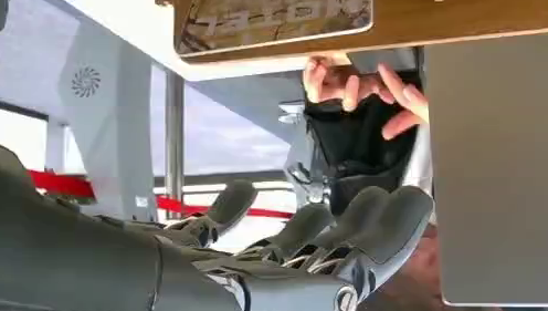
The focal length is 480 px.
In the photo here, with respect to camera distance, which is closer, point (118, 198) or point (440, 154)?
point (440, 154)

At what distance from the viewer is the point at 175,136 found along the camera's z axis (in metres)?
2.05

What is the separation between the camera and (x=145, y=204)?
1459 millimetres

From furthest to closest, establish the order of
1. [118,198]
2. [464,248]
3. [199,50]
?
1. [118,198]
2. [464,248]
3. [199,50]

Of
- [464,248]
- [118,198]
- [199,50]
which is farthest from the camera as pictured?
[118,198]

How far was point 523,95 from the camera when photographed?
0.32 meters

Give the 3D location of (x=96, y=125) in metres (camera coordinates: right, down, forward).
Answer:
(-0.507, -0.087, 1.422)

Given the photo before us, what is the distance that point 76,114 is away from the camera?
145.7cm

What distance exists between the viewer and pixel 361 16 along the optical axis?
11.9 centimetres

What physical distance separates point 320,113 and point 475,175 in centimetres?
53.4

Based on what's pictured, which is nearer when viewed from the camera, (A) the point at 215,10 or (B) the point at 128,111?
(A) the point at 215,10

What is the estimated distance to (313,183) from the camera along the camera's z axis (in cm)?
209.7

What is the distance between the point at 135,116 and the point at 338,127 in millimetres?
849

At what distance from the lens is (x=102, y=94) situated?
4.703ft

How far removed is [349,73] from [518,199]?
1.053 feet

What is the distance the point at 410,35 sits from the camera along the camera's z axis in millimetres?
154

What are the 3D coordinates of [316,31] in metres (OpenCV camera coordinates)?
(0.011, -0.032, 0.121)

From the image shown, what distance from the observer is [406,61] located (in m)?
0.55

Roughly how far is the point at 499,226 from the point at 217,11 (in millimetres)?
241

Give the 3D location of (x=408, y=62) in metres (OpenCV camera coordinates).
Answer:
(0.158, -0.109, 0.548)

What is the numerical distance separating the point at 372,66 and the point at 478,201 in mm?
291

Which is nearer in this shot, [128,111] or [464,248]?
[464,248]
